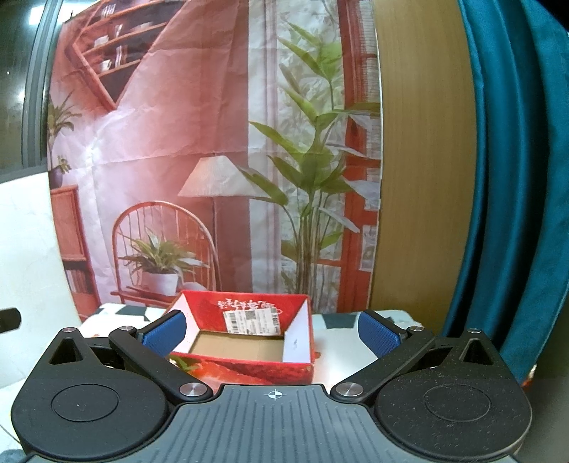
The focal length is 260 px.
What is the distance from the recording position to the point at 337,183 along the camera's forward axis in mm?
771

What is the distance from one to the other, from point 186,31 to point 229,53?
0.19m

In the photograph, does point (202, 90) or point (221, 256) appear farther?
point (221, 256)

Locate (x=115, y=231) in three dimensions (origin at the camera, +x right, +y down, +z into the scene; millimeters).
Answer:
(-590, -65, 864)

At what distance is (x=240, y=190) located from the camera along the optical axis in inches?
31.37

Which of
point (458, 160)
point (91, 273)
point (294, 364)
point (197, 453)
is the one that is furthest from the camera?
point (91, 273)

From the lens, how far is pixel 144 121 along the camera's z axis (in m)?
0.73

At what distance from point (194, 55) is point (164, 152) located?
33.9cm

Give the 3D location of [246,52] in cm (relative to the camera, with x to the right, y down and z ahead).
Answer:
(-8.5, -59.7, 64.7)

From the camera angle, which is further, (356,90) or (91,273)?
(91,273)

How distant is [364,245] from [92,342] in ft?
2.73

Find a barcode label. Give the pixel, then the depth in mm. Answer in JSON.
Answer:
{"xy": [250, 320], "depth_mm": 649}

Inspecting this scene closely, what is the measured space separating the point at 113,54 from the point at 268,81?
1.988 ft

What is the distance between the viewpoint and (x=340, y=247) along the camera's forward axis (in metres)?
0.83

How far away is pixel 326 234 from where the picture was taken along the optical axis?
82.5cm

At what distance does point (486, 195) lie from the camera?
49.8 cm

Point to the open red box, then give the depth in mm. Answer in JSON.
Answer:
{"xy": [249, 368], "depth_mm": 410}

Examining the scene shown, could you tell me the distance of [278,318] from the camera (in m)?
0.64

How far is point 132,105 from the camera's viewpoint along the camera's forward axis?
0.71 metres
